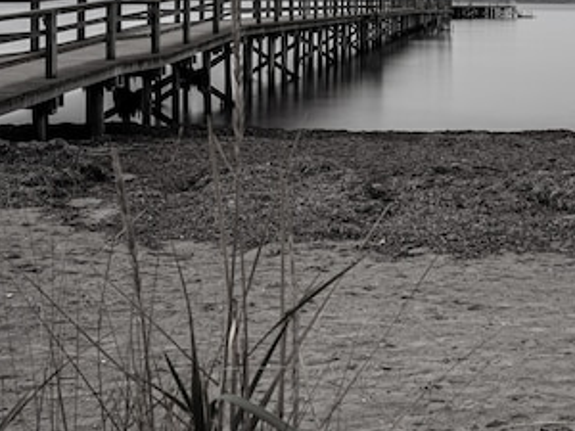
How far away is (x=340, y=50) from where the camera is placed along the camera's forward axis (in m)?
43.9

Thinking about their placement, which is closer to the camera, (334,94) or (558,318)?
(558,318)

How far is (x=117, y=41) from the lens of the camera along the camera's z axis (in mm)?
21194

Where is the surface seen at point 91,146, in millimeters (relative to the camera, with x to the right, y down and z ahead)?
(-2355, -837, 13500)

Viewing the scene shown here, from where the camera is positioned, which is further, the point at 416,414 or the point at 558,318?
the point at 558,318

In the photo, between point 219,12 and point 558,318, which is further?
point 219,12

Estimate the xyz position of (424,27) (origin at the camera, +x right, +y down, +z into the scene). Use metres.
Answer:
(9.28, -12.75, 73.97)

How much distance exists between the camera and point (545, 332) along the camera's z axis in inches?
217

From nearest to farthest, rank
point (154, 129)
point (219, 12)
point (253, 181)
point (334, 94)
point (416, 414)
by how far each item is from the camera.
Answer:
1. point (416, 414)
2. point (253, 181)
3. point (154, 129)
4. point (219, 12)
5. point (334, 94)

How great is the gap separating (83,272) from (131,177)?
3.76m

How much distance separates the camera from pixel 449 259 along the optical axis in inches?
281

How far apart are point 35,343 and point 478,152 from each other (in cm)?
825

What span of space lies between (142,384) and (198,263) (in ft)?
17.6

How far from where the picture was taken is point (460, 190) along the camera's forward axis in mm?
9424

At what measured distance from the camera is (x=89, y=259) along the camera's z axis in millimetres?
6986

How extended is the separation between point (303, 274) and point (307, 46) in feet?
100

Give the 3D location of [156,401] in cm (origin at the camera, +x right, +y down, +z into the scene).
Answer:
(-21, 30, 183)

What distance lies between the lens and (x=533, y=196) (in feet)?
29.6

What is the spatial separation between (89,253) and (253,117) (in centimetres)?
1703

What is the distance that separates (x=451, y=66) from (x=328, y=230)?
35579mm

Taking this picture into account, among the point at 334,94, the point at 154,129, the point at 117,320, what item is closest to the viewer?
the point at 117,320

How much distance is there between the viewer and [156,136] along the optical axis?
15.5m

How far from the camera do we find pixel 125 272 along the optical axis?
680 cm
